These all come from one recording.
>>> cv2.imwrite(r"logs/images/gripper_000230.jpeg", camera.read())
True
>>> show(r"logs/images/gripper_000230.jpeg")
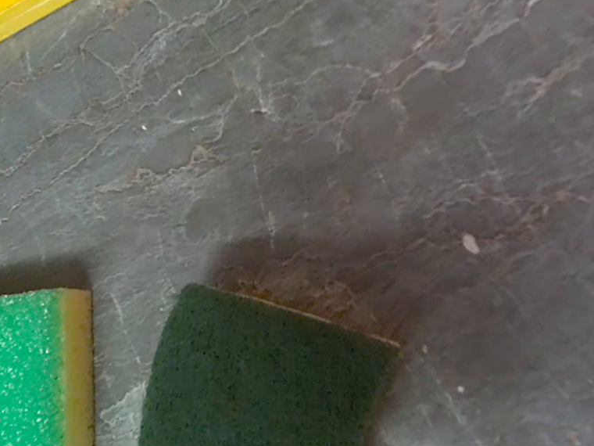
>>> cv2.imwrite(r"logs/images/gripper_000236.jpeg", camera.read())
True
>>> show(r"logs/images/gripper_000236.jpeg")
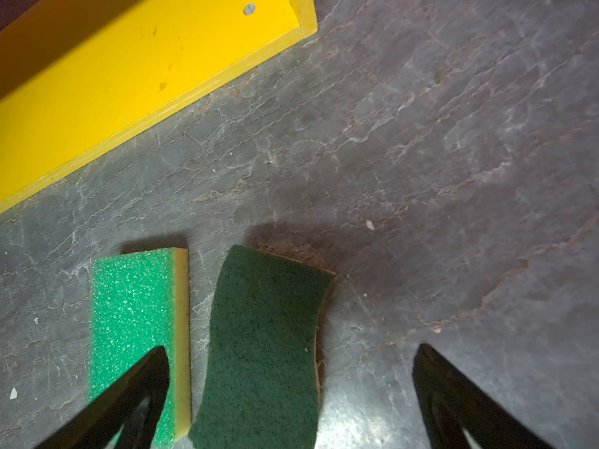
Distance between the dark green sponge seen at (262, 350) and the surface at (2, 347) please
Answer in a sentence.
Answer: The direct distance between the dark green sponge seen at (262, 350) and the surface at (2, 347) works out to 10.5 inches.
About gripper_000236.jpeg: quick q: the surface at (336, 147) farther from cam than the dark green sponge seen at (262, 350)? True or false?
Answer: true
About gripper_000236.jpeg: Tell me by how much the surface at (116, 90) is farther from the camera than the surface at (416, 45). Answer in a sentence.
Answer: The depth gap between the surface at (416, 45) and the farther surface at (116, 90) is 1.7 inches.
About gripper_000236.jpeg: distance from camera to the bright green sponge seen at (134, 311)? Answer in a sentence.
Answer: The camera sees the bright green sponge seen at (134, 311) at a depth of 6.6 inches.
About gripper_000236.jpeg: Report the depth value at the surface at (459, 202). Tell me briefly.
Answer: The depth of the surface at (459, 202) is 6.0 inches.
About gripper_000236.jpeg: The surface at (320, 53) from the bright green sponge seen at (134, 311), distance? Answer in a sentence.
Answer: A string stretched from the surface at (320, 53) to the bright green sponge seen at (134, 311) would measure 8.5 inches.
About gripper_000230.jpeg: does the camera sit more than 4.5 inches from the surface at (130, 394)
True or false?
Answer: true
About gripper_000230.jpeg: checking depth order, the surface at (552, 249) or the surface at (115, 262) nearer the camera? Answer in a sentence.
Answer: Of the surface at (552, 249) and the surface at (115, 262), the shallower in depth is the surface at (552, 249).
